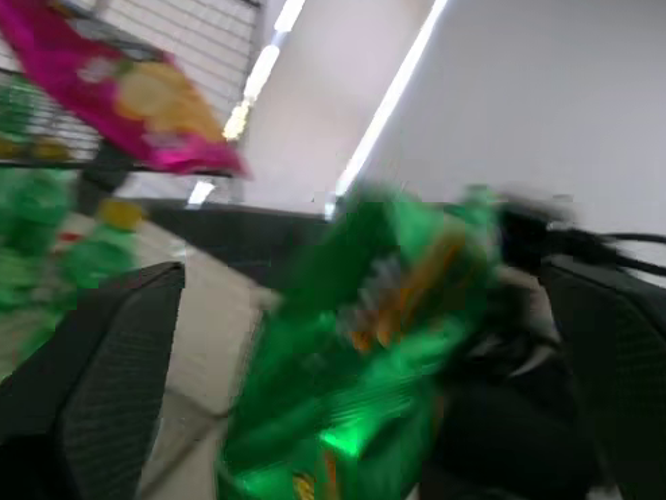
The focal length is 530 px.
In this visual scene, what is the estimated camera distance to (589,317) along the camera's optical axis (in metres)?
0.088

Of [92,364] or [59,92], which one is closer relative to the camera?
[92,364]

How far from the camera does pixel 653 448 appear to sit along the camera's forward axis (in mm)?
72

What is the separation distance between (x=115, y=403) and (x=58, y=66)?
0.327 metres

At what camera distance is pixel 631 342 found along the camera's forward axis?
0.076m

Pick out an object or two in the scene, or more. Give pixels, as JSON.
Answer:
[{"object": "bag", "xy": [356, 413]}]

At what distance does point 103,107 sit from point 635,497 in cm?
33.6

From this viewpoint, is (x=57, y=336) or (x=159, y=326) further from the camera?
(x=159, y=326)

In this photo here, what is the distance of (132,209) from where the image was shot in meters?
0.388

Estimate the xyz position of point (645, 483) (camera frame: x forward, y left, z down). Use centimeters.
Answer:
(7.4, -4.2, 3.2)

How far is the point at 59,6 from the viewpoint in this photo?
348mm

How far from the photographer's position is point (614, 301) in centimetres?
8.1

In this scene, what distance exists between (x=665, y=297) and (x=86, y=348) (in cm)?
8.0

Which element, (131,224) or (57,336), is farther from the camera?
(131,224)

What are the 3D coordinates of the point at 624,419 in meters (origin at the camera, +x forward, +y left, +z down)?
(0.078, -0.042, 0.024)

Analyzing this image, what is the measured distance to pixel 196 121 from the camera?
36.2 cm

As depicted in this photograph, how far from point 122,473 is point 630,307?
0.074 m

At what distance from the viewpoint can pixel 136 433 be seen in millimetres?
77
